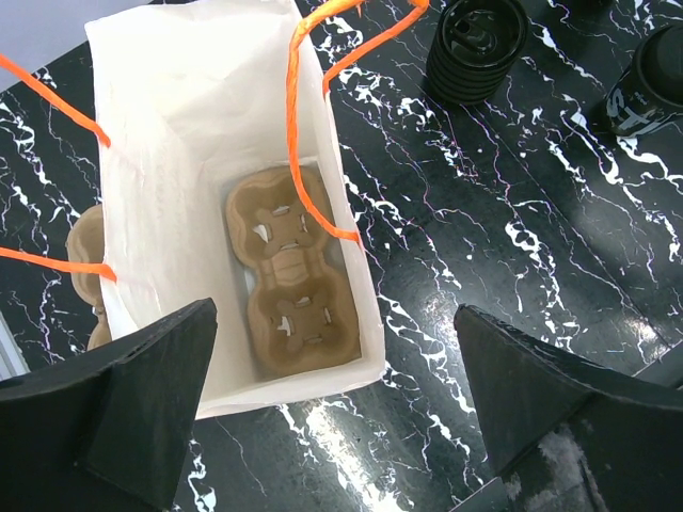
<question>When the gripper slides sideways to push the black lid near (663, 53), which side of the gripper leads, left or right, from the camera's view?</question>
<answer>right</answer>
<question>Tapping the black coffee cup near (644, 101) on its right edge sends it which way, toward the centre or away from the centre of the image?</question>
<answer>toward the centre</answer>
